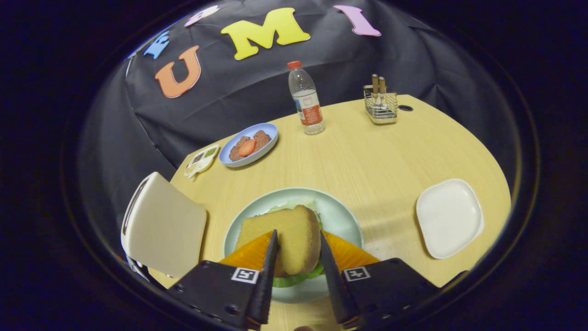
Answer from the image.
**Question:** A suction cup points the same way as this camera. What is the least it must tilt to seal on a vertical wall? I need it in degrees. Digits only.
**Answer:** 41

